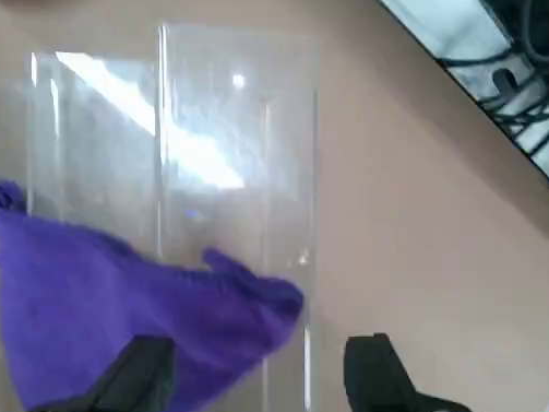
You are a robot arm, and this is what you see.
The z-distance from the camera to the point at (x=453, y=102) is 0.35m.
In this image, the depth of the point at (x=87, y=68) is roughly 0.33m.
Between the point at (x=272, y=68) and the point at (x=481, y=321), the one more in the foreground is the point at (x=272, y=68).
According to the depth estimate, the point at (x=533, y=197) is 0.35m from the camera.
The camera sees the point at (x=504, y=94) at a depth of 0.33m.
